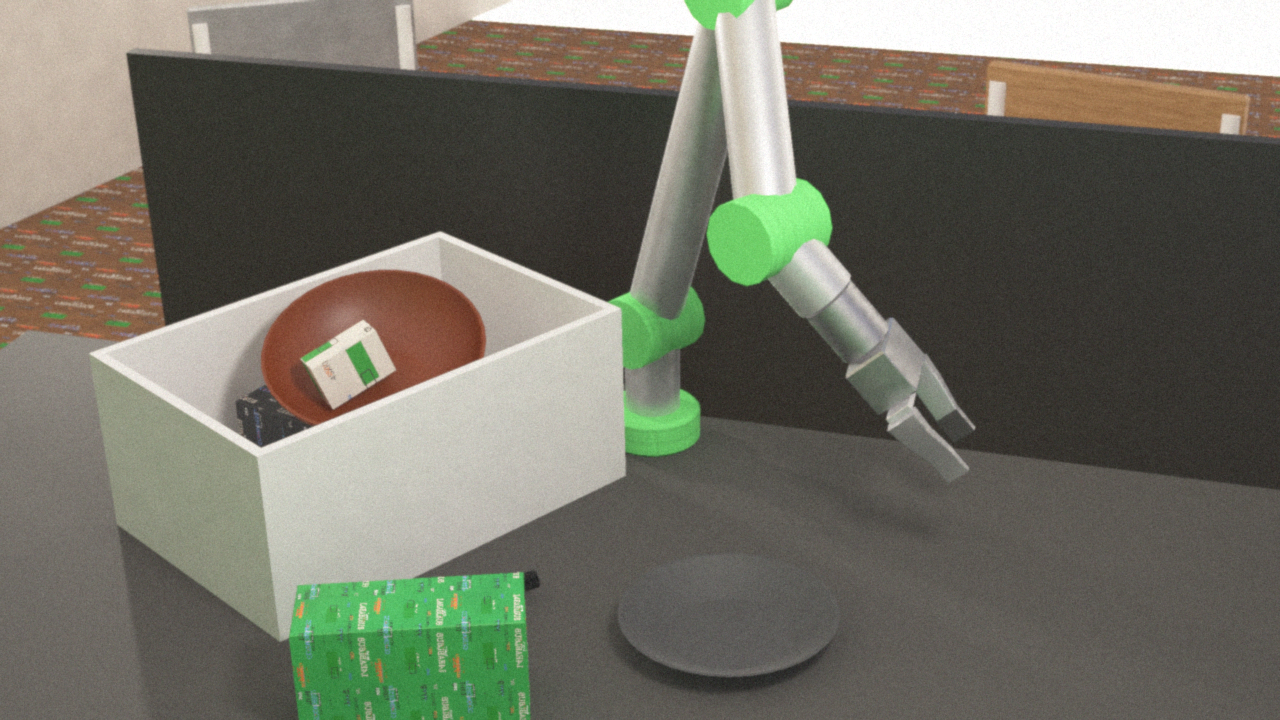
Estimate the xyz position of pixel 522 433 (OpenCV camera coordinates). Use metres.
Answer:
(-0.102, 0.064, 1.648)

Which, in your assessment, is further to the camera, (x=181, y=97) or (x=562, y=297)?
(x=181, y=97)

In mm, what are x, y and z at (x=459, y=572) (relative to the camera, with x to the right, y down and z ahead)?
(-154, 181, 1617)

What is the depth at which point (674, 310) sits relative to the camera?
173.9cm

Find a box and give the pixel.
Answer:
[412, 649]

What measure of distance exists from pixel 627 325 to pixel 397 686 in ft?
1.542

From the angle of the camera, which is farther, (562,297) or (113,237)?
(113,237)

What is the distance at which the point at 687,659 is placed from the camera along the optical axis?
148.9 centimetres

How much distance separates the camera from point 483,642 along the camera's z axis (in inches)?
54.60

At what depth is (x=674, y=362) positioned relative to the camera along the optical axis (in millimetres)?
1776

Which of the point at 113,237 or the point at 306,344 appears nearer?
the point at 306,344

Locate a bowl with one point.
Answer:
[399, 316]

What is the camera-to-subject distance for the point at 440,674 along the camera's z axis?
1396 millimetres

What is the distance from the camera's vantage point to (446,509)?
5.291 ft

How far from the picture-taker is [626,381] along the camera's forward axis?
1.794m

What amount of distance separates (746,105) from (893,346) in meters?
0.225

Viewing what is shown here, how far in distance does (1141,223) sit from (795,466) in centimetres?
46.8

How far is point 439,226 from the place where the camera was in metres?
2.191

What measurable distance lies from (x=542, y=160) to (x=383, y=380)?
1.650 ft
